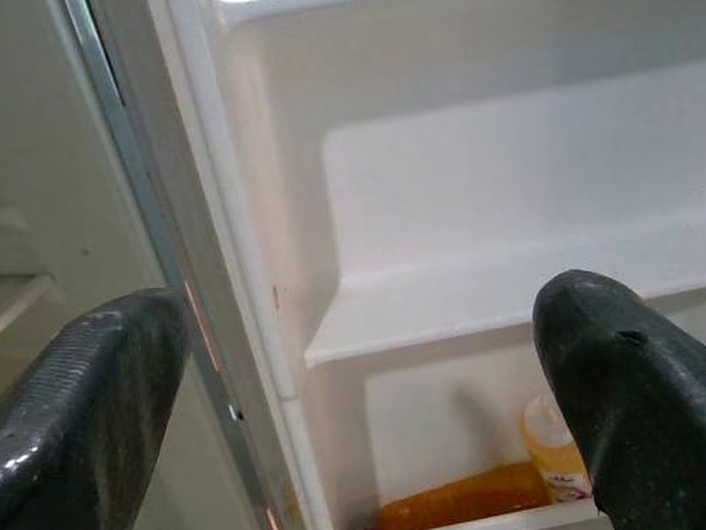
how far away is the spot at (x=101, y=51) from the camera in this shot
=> The spot at (x=101, y=51) sits about 29.6 cm away.
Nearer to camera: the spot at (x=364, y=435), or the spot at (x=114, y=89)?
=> I'd say the spot at (x=114, y=89).
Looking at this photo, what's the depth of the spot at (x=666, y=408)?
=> 6.8 cm.
